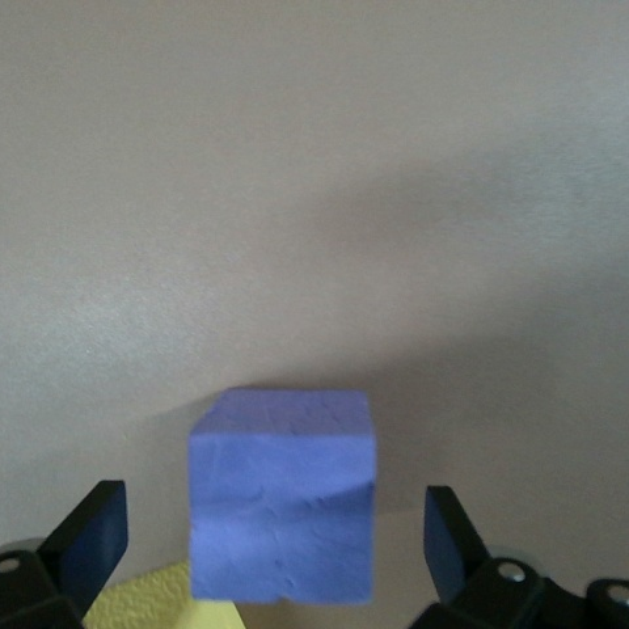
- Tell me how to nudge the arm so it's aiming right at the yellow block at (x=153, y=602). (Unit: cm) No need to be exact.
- 5 cm left; 5 cm down.
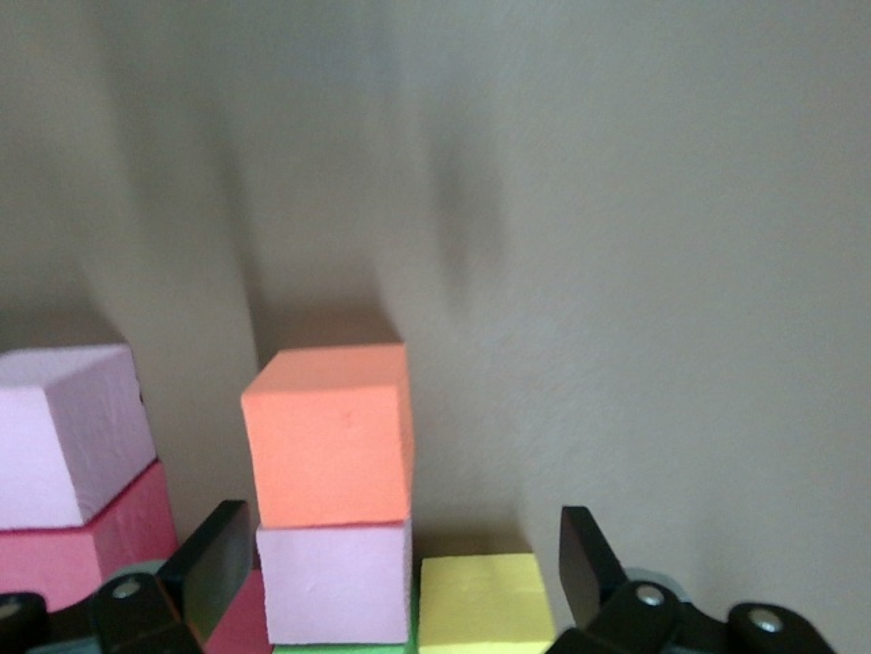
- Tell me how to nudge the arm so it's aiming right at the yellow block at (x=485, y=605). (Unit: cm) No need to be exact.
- 3 cm right; 8 cm down.
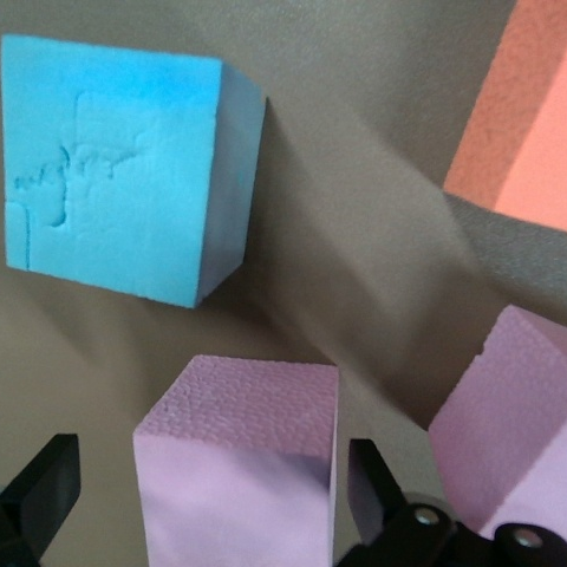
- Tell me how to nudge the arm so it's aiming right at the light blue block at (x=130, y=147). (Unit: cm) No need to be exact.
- 2 cm left; 10 cm up.
